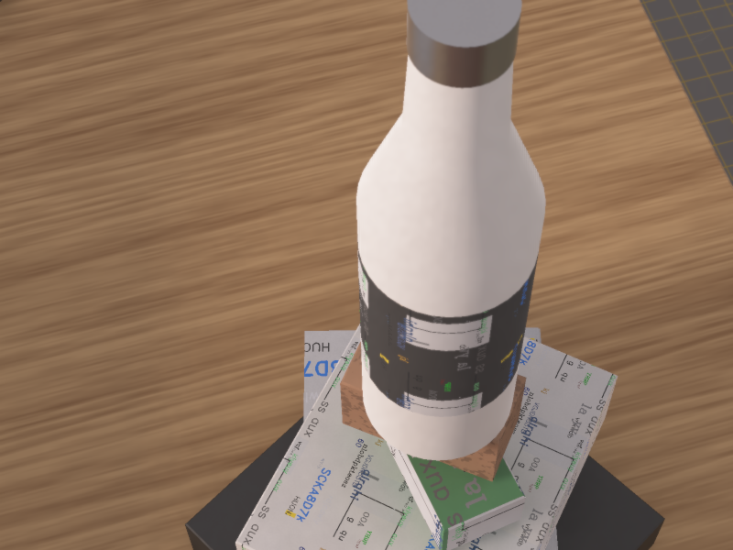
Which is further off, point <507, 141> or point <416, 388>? point <416, 388>
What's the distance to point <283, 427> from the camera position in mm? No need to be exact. 766 mm
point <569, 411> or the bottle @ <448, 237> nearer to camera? the bottle @ <448, 237>
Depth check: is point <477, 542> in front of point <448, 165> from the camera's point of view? no
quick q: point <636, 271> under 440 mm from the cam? no
